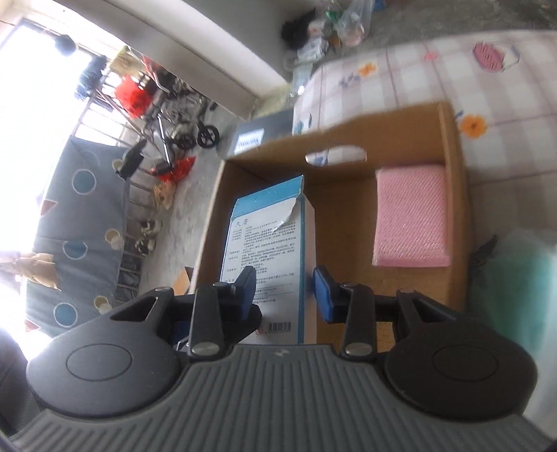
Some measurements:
The surface at <165, 171> lies at roughly 178.6 centimeters from the camera.
Relative to the camera, the surface at <166, 33> sits at a depth of 118.4 centimeters.
In this image, the depth of the surface at <294, 9> is roughly 146.1 centimeters.
The camera is separated from the surface at <394, 59> by 38.3 centimeters.
Of the surface at <219, 203> and the surface at <324, 115>, the one farther from the camera is the surface at <324, 115>.
The scene depth at the surface at <423, 90> is 33.5 centimeters.
The surface at <324, 115> and the surface at <423, 90> are 19.5 centimeters apart.
From the surface at <394, 59> to the surface at <165, 171> it is 176.5 centimeters.
